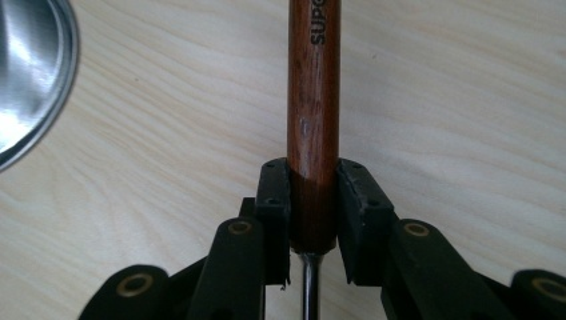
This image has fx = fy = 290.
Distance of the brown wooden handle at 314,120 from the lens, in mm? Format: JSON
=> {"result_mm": 87}
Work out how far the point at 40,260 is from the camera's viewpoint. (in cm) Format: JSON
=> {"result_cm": 15.2}
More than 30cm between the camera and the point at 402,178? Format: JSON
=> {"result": false}
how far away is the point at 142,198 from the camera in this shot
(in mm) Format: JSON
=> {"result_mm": 152}
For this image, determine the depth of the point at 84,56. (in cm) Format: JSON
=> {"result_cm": 17.1}
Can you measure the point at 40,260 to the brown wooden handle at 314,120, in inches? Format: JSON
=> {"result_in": 6.5}
